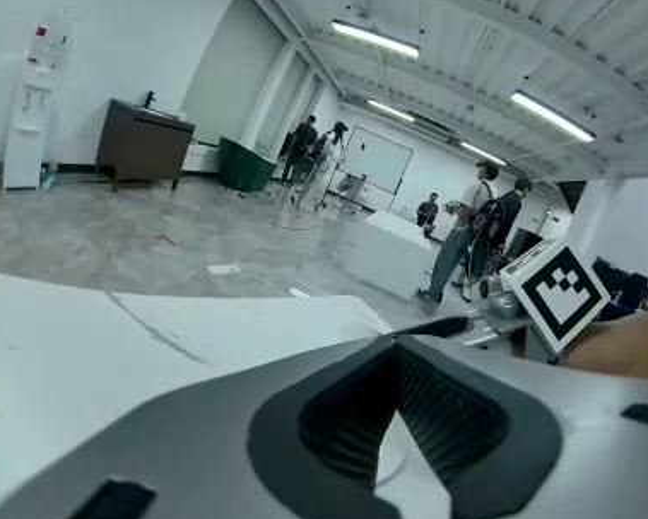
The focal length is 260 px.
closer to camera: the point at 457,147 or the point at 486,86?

the point at 486,86

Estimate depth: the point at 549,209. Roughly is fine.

3.5 metres

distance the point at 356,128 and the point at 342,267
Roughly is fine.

2.7 metres

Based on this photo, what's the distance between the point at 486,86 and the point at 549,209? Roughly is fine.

2.7 metres

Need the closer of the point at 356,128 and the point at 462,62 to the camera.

the point at 462,62

